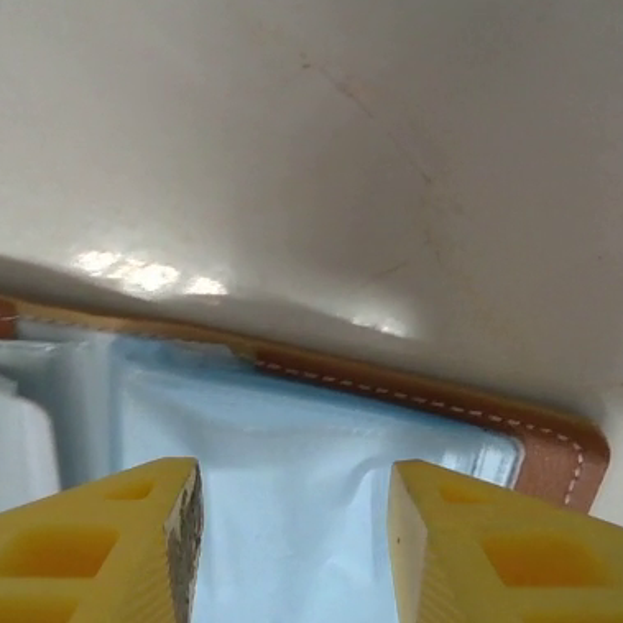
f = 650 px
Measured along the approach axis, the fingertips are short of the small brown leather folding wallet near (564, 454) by 0.9cm.
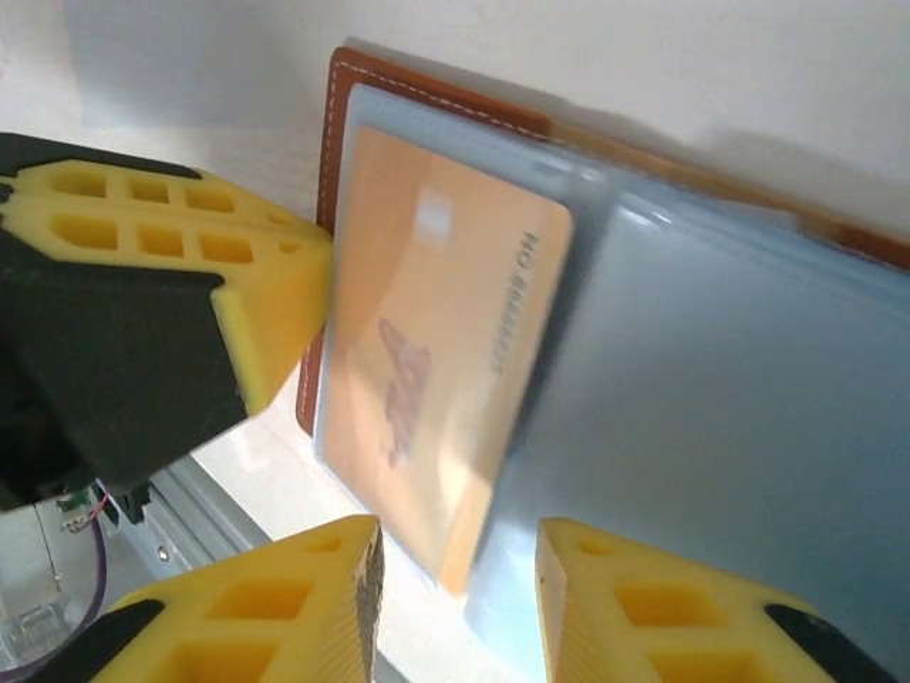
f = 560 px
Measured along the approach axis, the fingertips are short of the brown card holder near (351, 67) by 6.3cm.
